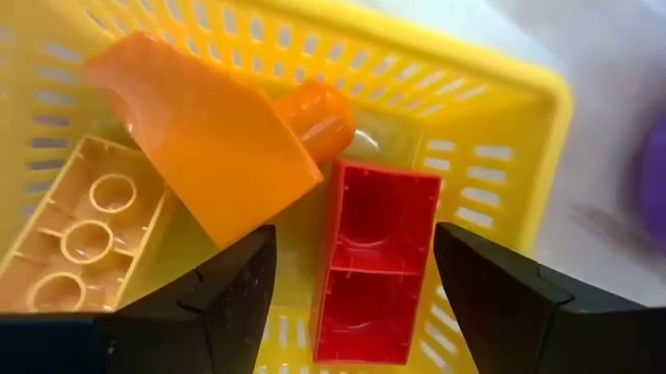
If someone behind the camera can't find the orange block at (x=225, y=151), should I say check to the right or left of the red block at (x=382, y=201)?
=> left
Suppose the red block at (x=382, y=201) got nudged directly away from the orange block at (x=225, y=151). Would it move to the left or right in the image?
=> right
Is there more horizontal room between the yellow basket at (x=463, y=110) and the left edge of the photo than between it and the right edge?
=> yes
